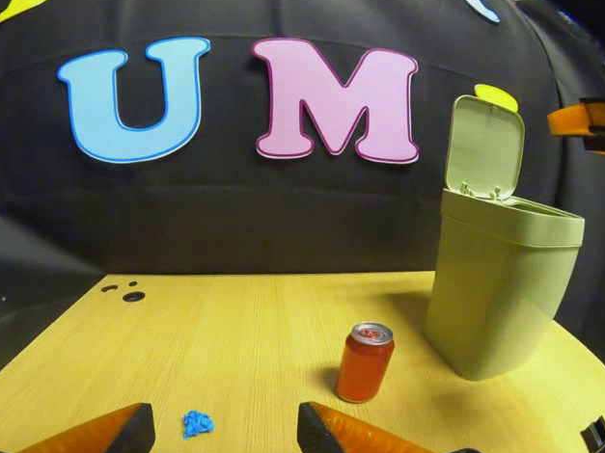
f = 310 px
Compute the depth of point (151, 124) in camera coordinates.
21.8 inches.
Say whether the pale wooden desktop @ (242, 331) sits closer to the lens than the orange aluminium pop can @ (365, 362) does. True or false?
False.
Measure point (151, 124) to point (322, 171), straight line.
14.8 inches.
